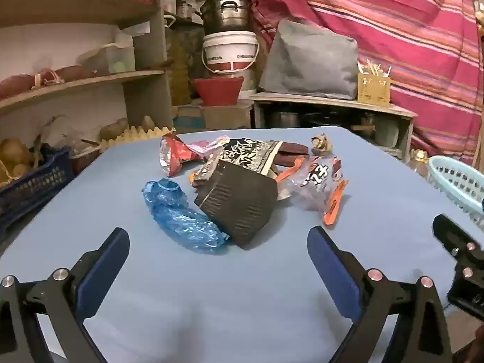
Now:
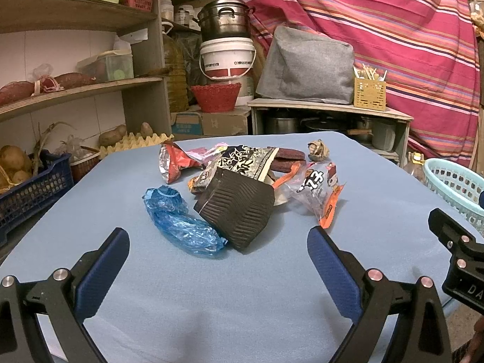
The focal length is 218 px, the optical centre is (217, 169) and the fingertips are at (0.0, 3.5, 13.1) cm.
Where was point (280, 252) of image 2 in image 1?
[281, 248]
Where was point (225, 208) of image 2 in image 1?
[226, 201]
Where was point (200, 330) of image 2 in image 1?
[196, 328]
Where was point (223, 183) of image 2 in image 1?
[225, 176]
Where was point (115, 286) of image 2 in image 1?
[114, 285]
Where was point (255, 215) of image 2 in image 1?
[257, 210]
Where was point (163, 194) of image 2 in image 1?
[163, 187]
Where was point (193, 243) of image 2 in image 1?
[193, 238]
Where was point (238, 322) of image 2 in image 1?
[235, 320]
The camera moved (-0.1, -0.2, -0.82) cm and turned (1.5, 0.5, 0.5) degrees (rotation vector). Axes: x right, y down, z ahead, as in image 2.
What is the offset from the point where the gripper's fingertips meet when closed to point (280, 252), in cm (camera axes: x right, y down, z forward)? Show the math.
Same point in image 1: (281, 248)
Lens distortion: small
Without the rotation = (281, 248) rotated by (-1.5, -0.5, -0.5) degrees = (280, 254)
Parallax in y = 254 - 252 = 2 px, too small to triangulate
Depth ≈ 21.3 cm
Right of the camera ≈ 6.8 cm
Down from the camera ≈ 8.8 cm
Offset = (right, down, depth) - fingertips = (6.8, 8.8, 21.3) - (0.0, 3.5, 13.1) = (6.8, 5.3, 8.2) cm
If I closed now, would that point be between the fingertips? no
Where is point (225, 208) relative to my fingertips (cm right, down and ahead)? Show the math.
Same point in image 1: (226, 201)
Lens distortion: small
Without the rotation = (226, 201) rotated by (-1.5, -0.5, -0.5) degrees = (224, 207)
Parallax in x = 224 - 225 = -1 px, too small to triangulate
Depth ≈ 21.6 cm
Right of the camera = (x - centre x) × depth / focal length = (225 - 217) × 21.6 / 218 = 0.8 cm
Down from the camera = (y - centre y) × depth / focal length = (208 - 169) × 21.6 / 218 = 3.9 cm
Offset = (right, down, depth) - fingertips = (0.8, 3.9, 21.6) - (0.0, 3.5, 13.1) = (0.8, 0.4, 8.5) cm
If I closed now, would that point be between the fingertips? no
